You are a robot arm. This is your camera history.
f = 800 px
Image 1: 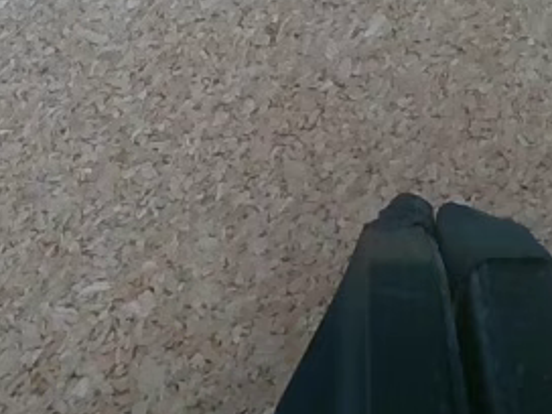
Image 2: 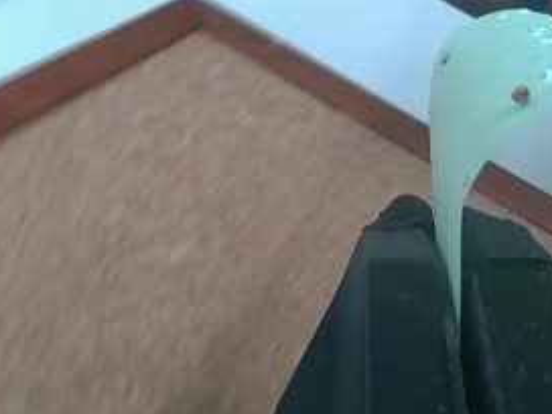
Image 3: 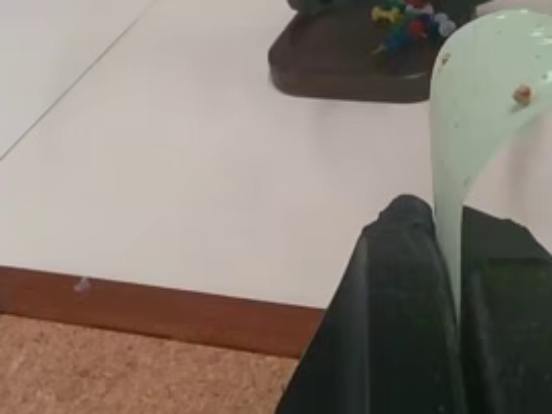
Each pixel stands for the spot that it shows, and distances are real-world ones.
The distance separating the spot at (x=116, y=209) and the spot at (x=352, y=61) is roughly 12 cm.
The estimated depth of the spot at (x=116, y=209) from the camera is 33 cm.
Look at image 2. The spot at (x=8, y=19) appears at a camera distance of 30 cm.
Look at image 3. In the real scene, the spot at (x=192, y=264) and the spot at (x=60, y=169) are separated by 10 cm, point to point.
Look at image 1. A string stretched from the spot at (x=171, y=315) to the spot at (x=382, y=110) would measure 4 cm.
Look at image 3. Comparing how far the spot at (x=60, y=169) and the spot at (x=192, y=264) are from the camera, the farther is the spot at (x=60, y=169).
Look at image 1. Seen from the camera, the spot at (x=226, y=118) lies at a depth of 12 cm.
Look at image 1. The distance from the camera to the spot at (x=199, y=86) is 13 cm.
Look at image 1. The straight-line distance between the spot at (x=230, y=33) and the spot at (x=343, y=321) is 7 cm.
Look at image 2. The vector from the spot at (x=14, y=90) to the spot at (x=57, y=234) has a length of 6 cm.
